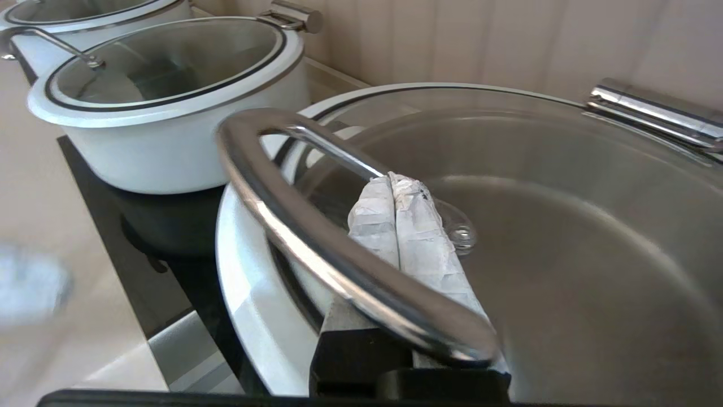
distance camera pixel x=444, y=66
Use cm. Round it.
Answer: about 45 centimeters
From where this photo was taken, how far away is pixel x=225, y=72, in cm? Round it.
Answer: about 55 centimeters
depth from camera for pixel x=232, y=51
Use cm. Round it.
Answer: about 56 centimeters
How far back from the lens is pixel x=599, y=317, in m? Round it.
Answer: about 0.24 meters
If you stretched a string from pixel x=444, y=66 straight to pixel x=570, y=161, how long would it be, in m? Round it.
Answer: about 0.22 meters
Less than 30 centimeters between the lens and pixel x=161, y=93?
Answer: no
